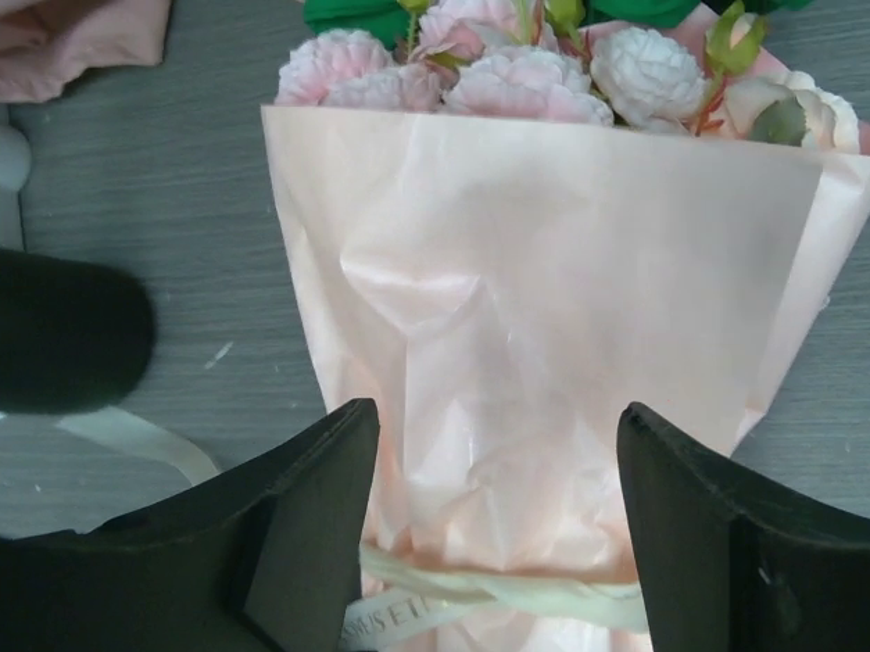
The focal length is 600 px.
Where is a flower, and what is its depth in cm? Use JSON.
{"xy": [644, 70], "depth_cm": 25.6}
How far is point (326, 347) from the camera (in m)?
0.252
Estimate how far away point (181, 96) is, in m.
0.394
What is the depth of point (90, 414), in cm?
38.6
